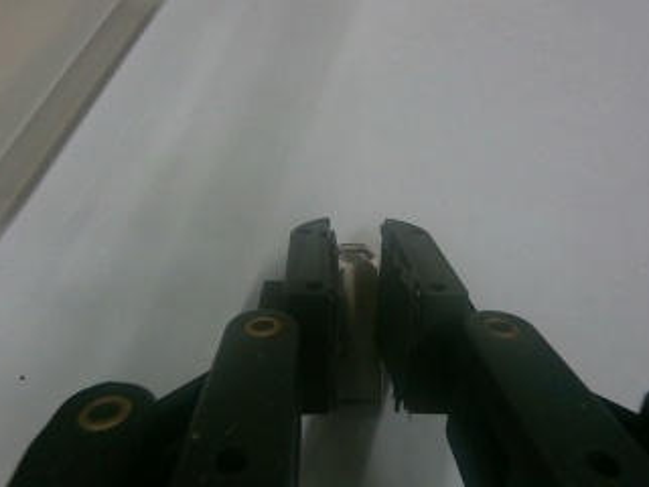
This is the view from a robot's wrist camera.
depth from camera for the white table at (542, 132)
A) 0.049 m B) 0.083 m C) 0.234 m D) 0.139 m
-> D
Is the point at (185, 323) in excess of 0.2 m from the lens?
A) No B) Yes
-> A
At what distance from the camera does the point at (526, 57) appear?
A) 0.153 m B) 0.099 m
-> A
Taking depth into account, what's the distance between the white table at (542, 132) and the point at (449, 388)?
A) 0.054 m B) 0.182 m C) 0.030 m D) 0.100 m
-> D
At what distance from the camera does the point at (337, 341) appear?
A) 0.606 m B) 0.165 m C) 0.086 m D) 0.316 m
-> C
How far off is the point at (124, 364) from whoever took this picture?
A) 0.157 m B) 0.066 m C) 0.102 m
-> C
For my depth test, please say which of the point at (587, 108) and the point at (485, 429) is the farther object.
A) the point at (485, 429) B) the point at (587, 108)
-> B
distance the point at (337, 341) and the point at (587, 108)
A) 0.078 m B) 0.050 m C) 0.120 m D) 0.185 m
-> C
